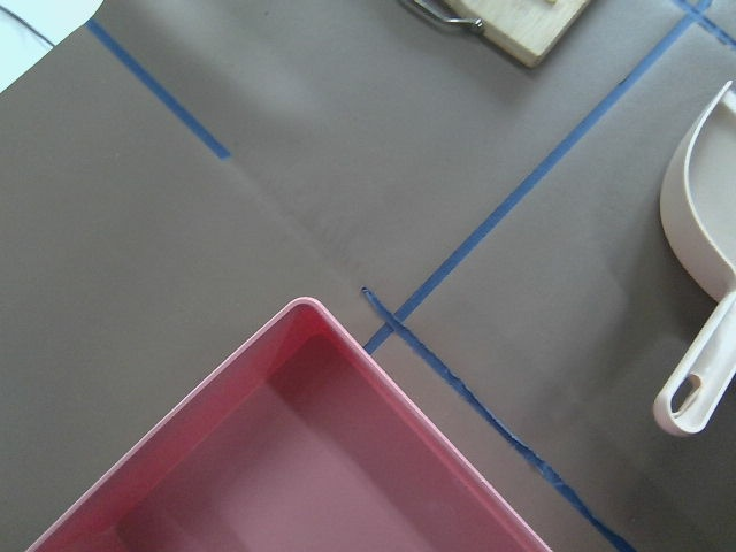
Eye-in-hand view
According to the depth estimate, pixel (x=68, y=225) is 0.46 meters from the camera.
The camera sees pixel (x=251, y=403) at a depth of 0.43 meters.
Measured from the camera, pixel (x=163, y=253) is 0.45 meters away.
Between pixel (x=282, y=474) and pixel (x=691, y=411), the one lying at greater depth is pixel (x=282, y=474).
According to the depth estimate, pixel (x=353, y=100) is 0.48 meters from the camera.
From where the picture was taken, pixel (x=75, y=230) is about 0.46 meters away.
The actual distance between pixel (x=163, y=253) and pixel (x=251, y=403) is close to 0.15 meters.
